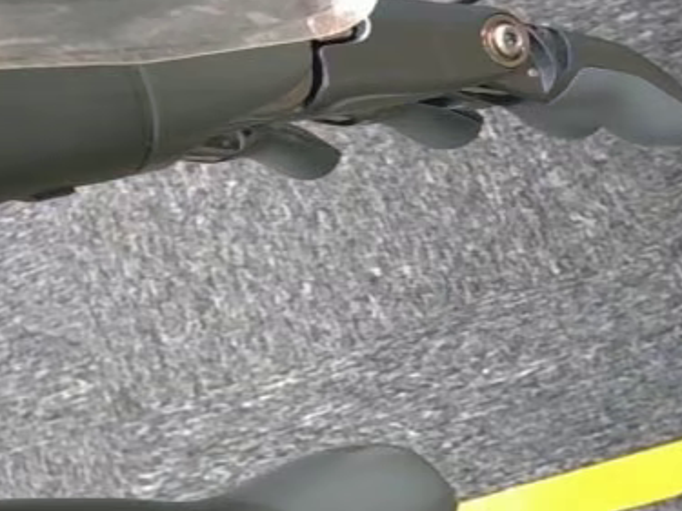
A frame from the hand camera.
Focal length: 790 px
Prompt: I need to know if the spot at pixel (x=244, y=253) is closer than 30 cm to the camera.
Response: nope

Prompt: I need to know if the spot at pixel (x=115, y=319) is closer than 33 cm to the camera.
Response: nope

Prompt: I need to know if the spot at pixel (x=479, y=164) is closer than 100 cm to the camera.
Response: yep

Prompt: I need to know if the spot at pixel (x=613, y=311) is closer than 90 cm to the camera.
Response: yep

